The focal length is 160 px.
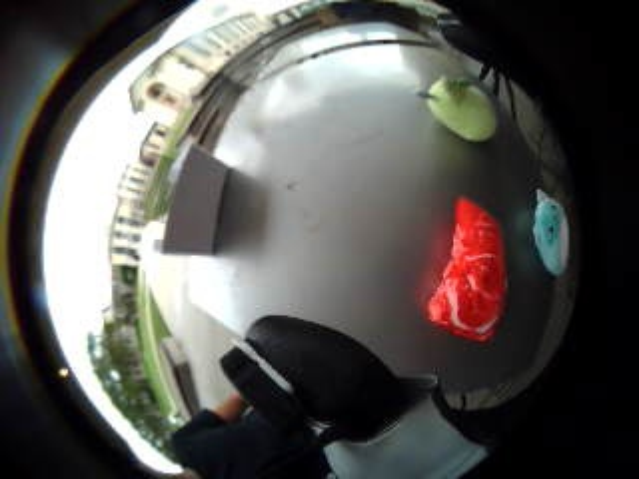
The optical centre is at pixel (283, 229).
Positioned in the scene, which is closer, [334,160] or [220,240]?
[334,160]

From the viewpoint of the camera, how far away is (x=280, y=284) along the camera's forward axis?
0.27 metres

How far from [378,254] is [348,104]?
0.32 metres

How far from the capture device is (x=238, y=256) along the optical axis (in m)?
0.36

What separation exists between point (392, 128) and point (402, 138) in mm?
29

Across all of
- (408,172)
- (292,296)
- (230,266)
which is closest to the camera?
(408,172)

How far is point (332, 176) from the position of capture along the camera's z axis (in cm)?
25.8

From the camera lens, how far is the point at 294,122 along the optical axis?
0.35 m

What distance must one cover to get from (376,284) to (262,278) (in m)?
0.21

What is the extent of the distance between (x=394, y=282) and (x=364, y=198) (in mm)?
128

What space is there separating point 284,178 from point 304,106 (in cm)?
22.3

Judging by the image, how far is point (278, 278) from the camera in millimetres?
278

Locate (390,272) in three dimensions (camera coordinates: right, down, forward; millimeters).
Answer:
(140, 57, 175)

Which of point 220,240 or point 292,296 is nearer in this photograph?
point 292,296

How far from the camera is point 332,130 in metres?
0.28

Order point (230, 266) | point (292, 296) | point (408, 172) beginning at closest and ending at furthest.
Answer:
1. point (408, 172)
2. point (292, 296)
3. point (230, 266)

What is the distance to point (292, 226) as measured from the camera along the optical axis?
287mm

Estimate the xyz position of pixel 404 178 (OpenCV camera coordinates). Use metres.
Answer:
(0.177, -0.075, 0.185)

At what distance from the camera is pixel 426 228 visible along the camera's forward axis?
0.518ft

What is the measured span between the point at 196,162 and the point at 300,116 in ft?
1.01

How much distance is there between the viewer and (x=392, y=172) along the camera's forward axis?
197mm

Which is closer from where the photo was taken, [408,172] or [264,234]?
[408,172]

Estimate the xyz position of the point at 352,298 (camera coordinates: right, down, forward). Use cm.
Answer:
(9.6, 9.8, 19.6)
